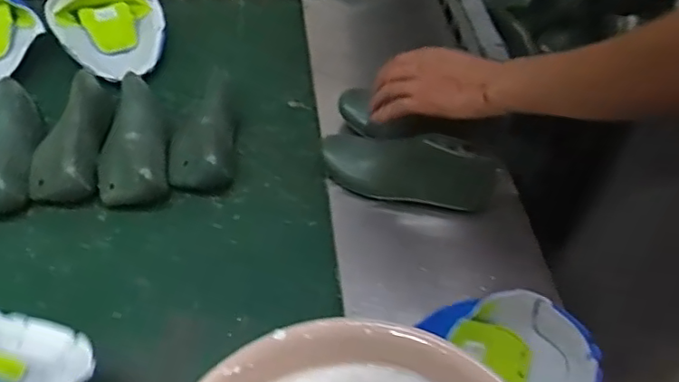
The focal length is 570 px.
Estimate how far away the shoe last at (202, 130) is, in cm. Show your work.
Opposite edges: (215, 67), (215, 193)
Real size ≈ 17.4 cm
Size in pixels = 193 - 67 = 126 px
Distance = focal length × real size / size in pixels = 570 × 17.4 / 126 = 78.7 cm
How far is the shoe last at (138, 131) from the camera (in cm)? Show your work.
Opposite edges: (131, 72), (131, 205)
Real size ≈ 17.9 cm
Size in pixels = 205 - 72 = 133 px
Distance = focal length × real size / size in pixels = 570 × 17.9 / 133 = 76.7 cm
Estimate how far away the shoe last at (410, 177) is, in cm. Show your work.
Opposite edges: (322, 153), (496, 177)
Real size ≈ 22.0 cm
Size in pixels = √((496 - 322)² + (177 - 153)²) = 176 px
Distance = focal length × real size / size in pixels = 570 × 22.0 / 176 = 71.2 cm
